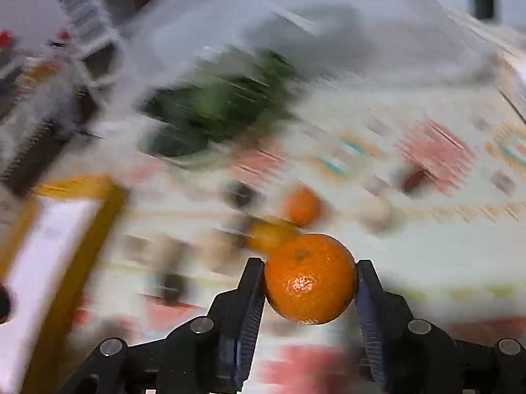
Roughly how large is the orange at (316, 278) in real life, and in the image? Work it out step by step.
Real span ≈ 3.2 cm
Opposite edges: (264, 278), (355, 278)
Apparent span = 355 − 264 = 91 px
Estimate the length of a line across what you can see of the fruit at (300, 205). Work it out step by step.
Real span ≈ 3.0 cm
Opposite edges: (288, 193), (316, 221)
Apparent span = √((316 − 288)² + (221 − 193)²) = 40 px
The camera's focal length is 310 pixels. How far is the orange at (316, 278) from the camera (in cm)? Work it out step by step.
Distance = focal length × real span / apparent span = 310 × 3.2 / 91 = 10.9 cm
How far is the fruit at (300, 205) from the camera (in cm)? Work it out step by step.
Distance = focal length × real span / apparent span = 310 × 3.0 / 40 = 23.2 cm
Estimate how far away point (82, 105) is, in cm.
131.9
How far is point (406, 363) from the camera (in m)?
0.065
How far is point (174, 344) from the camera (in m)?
0.065
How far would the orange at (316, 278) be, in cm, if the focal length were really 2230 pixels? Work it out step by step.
Distance = focal length × real span / apparent span = 2230 × 3.2 / 91 = 78.4 cm
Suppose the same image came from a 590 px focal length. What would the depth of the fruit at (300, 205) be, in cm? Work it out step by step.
Distance = focal length × real span / apparent span = 590 × 3.0 / 40 = 44.2 cm
